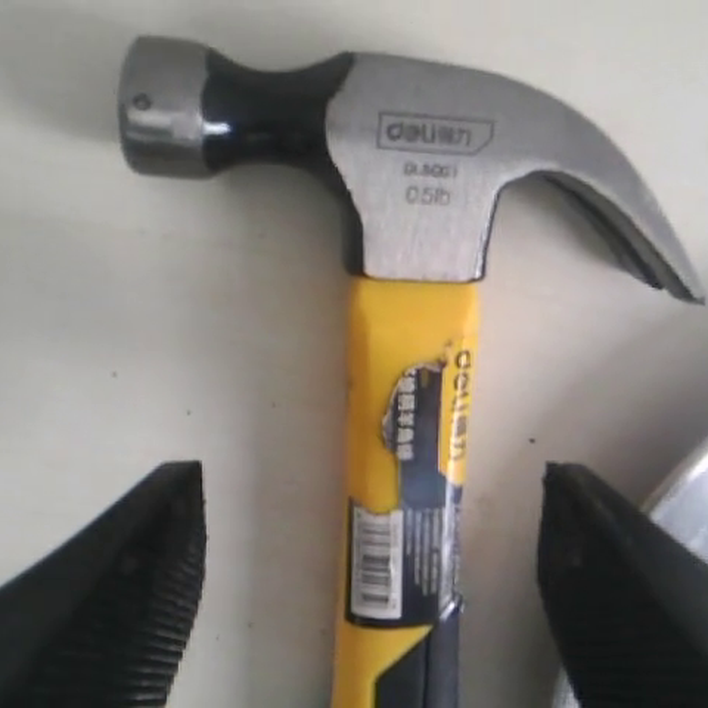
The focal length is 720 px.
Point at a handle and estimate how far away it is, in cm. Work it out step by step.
Location: (412, 331)
Edges: (346, 493), (460, 498)
Apparent size = √((460 - 346)² + (498 - 493)²) = 114 px
Actual size ≈ 2.2 cm
Depth = focal length × actual size / apparent size = 720 × 2.2 / 114 = 13.9 cm
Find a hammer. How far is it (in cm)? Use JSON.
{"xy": [415, 143], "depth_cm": 12.2}
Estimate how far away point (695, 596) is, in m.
0.079
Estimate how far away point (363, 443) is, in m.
0.138
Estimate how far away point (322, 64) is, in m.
0.124
